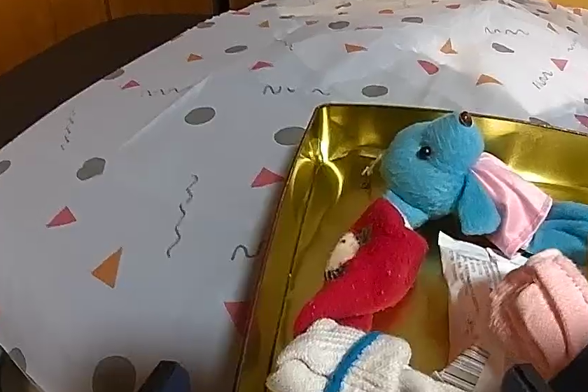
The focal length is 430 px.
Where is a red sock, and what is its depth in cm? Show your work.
Pixel: (372, 270)
Endpoints: (338, 266), (400, 303)
Size in pixels = √((400 - 338)² + (303 - 266)²) = 72 px
Actual size ≈ 3.8 cm
Depth = focal length · actual size / size in pixels = 430 · 3.8 / 72 = 22.7 cm
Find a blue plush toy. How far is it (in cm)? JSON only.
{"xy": [435, 171], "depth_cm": 24.1}
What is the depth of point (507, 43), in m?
0.504
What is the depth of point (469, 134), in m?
0.236
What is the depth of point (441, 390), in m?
0.166
